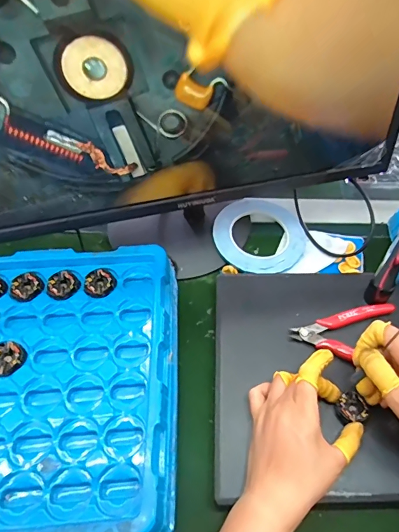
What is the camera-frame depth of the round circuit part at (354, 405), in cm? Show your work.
Edge pixels: (334, 408), (368, 408)
Physical span parallel to the image plane ≈ 3.3 cm
Apparent span = 368 − 334 = 34 px
Focal length ≈ 410 px
Depth = focal length × physical span / apparent span = 410 × 3.3 / 34 = 39.8 cm
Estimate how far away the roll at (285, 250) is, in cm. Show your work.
Edge pixels: (212, 237), (306, 237)
Physical span parallel to the image plane ≈ 12.6 cm
Apparent span = 306 − 212 = 94 px
Depth = focal length × physical span / apparent span = 410 × 12.6 / 94 = 55.0 cm
